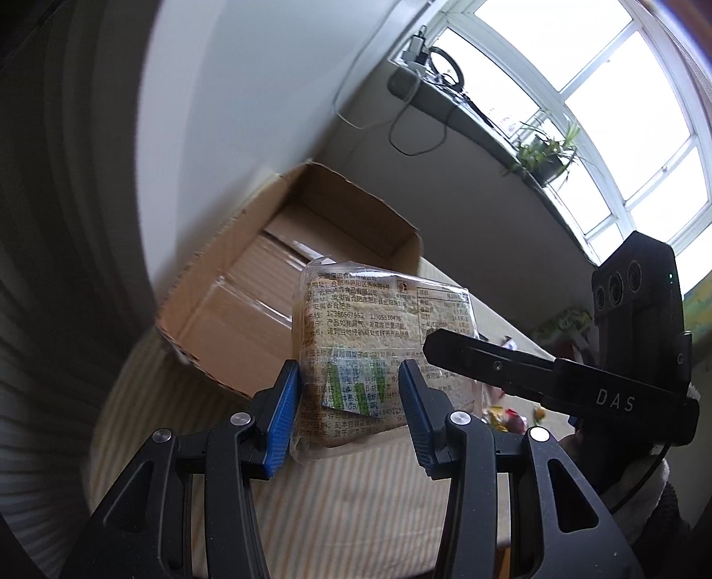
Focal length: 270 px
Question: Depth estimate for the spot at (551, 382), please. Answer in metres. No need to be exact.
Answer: 0.08 metres

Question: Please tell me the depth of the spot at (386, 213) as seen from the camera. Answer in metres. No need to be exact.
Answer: 0.31 metres

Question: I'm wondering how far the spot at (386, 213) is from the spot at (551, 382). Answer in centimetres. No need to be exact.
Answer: 27 centimetres

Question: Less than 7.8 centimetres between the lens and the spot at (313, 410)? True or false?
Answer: false

